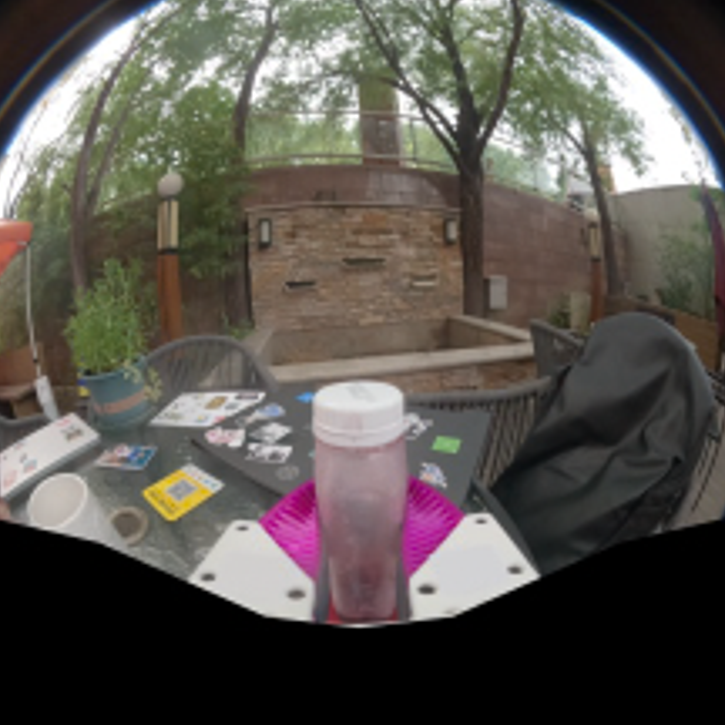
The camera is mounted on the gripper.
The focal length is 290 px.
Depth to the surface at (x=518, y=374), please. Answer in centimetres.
238 centimeters
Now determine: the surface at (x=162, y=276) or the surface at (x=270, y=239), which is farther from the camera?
the surface at (x=270, y=239)
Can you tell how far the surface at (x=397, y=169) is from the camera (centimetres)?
312 centimeters
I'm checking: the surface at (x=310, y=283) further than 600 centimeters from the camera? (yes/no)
no
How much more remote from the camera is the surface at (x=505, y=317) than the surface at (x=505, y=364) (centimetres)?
157 centimeters
